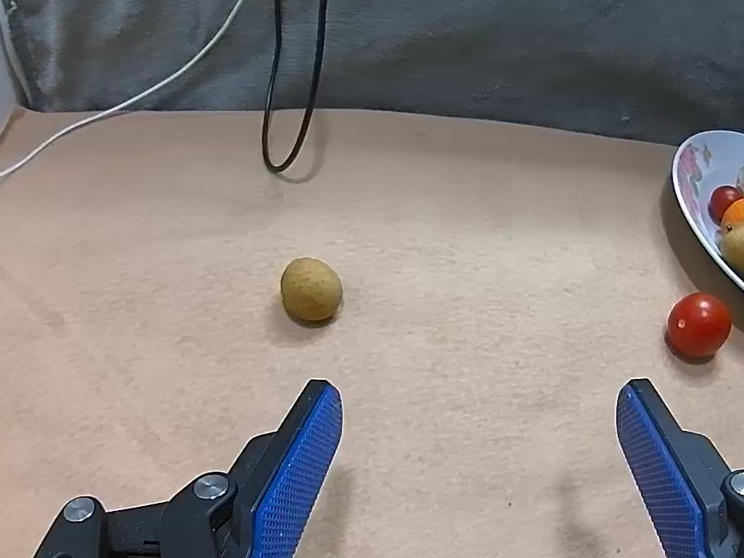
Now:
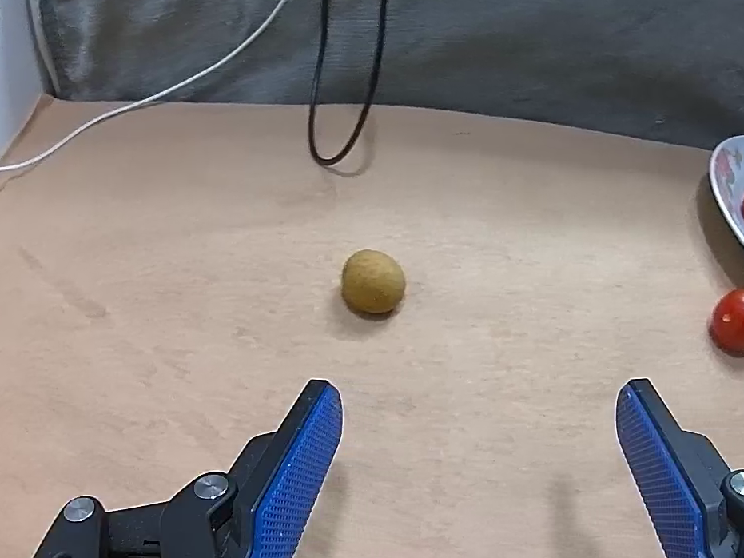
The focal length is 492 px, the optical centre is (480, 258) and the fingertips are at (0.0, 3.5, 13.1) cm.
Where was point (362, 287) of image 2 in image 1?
[297, 295]
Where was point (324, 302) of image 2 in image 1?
[265, 310]
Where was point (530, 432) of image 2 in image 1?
[462, 442]
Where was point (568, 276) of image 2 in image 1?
[515, 280]
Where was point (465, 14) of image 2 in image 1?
[416, 14]
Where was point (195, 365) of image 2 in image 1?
[141, 372]
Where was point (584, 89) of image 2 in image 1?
[546, 85]
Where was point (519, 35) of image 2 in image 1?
[473, 33]
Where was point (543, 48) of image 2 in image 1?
[501, 45]
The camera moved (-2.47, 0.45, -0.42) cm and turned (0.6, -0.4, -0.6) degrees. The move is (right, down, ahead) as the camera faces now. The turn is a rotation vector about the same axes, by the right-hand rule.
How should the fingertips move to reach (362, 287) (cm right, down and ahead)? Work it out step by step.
Same point in image 1: (297, 295)
Lens distortion: too large to triangulate
Estimated depth ≈ 19.1 cm
Right of the camera = (x - centre x) · depth / focal length = (362 - 480) · 19.1 / 492 = -4.6 cm
Down from the camera = (y - centre y) · depth / focal length = (287 - 258) · 19.1 / 492 = 1.1 cm
Offset = (right, down, depth) - fingertips = (-4.6, 1.1, 19.1) - (0.0, 3.5, 13.1) = (-4.6, -2.4, 6.0) cm
Between the fingers? no
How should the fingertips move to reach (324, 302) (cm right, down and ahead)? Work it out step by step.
Same point in image 1: (265, 310)
Lens distortion: too large to triangulate
Estimated depth ≈ 19.9 cm
Right of the camera ≈ -6.5 cm
Down from the camera ≈ 1.8 cm
Offset = (right, down, depth) - fingertips = (-6.5, 1.8, 19.9) - (0.0, 3.5, 13.1) = (-6.5, -1.7, 6.8) cm
Between the fingers? no
